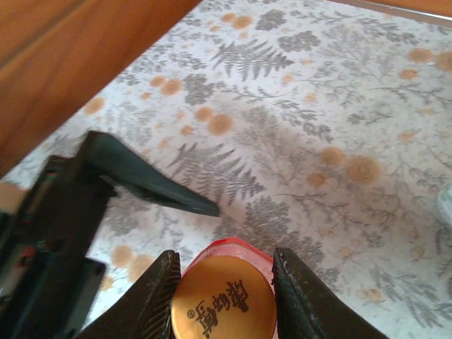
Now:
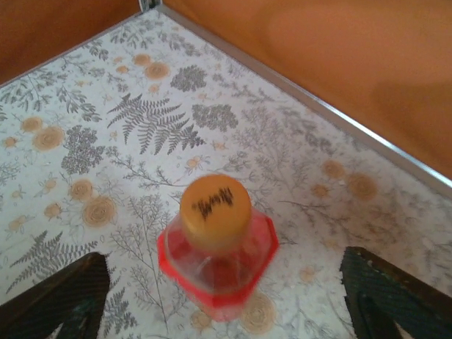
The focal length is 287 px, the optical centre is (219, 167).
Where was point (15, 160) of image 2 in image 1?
[152, 105]
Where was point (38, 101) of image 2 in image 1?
[158, 66]
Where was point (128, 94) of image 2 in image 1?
[223, 44]
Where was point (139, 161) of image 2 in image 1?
[243, 86]
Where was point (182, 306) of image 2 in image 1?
[298, 173]
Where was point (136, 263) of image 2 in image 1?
[255, 152]
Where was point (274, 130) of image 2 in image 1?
[355, 38]
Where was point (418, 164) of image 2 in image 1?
out of view
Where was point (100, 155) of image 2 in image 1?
[211, 89]
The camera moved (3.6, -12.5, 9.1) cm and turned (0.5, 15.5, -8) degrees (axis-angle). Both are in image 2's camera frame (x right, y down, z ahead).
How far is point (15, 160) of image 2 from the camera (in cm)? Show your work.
Match in image 1: (152, 105)
Lens distortion: small
Corrected for the turn = (152, 105) rotated by (-0.5, -15.5, 8) degrees = (73, 86)
Disparity in y = 86 - 160 = -74 px
Pixels from centre = 86 - 167 = -81 px
Depth = (focal length * move down - pixels from centre * move ahead) / disparity = (287 * (-12.5) - (-81) * 9.1) / (-74) = (-3587.5 - (-737.1)) / (-74) = -2850.4 / (-74) = 38.5 cm
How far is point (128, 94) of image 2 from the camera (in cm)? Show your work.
Match in image 1: (223, 44)
Lens distortion: small
Corrected for the turn = (223, 44) rotated by (-0.5, -15.5, 8) degrees = (162, 40)
Disparity in y = 40 - 94 = -54 px
Pixels from centre = 40 - 167 = -127 px
Depth = (focal length * move down - pixels from centre * move ahead) / disparity = (287 * (-12.5) - (-127) * 9.1) / (-54) = (-3587.5 - (-1155.7)) / (-54) = -2431.8 / (-54) = 45.0 cm
